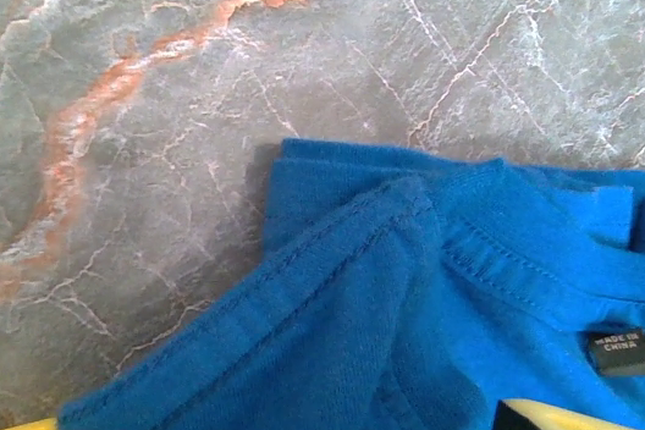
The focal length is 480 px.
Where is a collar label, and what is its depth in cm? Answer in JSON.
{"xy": [619, 351], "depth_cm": 12.5}
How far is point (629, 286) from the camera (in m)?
0.125
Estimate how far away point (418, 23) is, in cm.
11.6
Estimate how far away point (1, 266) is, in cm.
8.5
